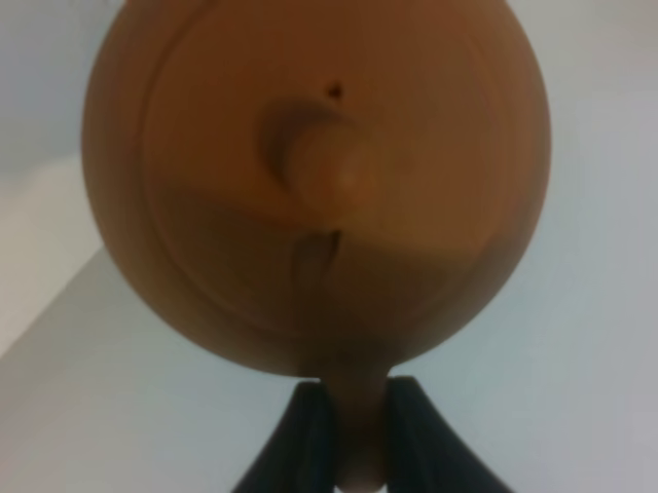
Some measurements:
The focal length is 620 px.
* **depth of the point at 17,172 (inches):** 8
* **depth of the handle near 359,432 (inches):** 4
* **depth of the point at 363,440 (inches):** 4
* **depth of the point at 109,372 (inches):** 13
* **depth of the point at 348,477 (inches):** 4
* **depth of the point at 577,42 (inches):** 10
